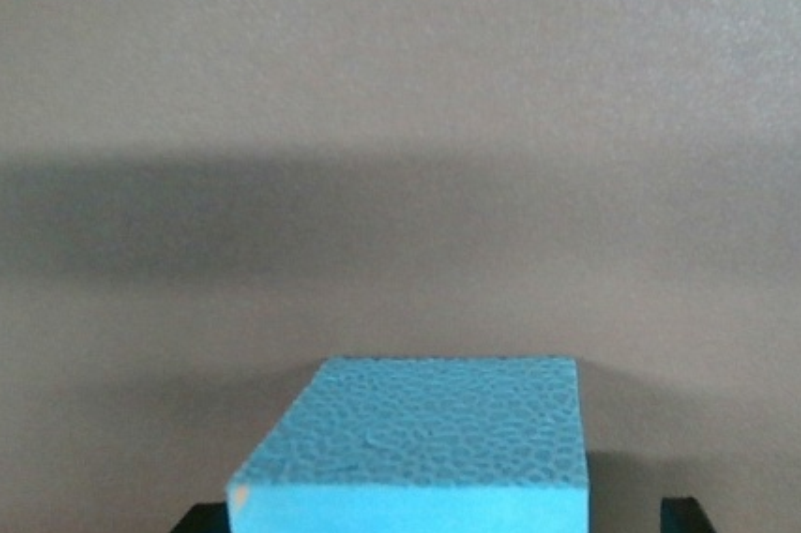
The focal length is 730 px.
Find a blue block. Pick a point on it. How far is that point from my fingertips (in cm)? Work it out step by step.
Where the fingertips would meet: pixel (450, 509), depth ≈ 16.4 cm
Blue block: pixel (411, 505), depth ≈ 11.6 cm
Ahead = object depth - fingertip depth = 11.6 - 16.4 = -4.8 cm
Right of the fingertips ≈ -0.3 cm
Down from the fingertips ≈ -1.8 cm
Straight-line distance = √(ahead² + right² + down²) = √((-4.8)² + (-0.3)² + (-1.8)²) = 5.1 cm
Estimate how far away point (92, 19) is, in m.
0.16
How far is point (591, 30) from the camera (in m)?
0.16
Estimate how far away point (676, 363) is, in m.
0.17
